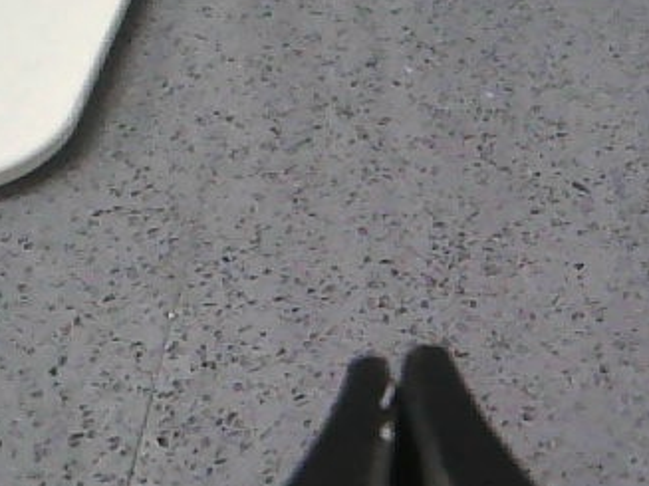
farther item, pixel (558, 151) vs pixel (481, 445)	pixel (558, 151)
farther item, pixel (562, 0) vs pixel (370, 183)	pixel (562, 0)
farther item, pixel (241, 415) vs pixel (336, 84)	pixel (336, 84)
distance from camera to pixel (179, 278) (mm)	297
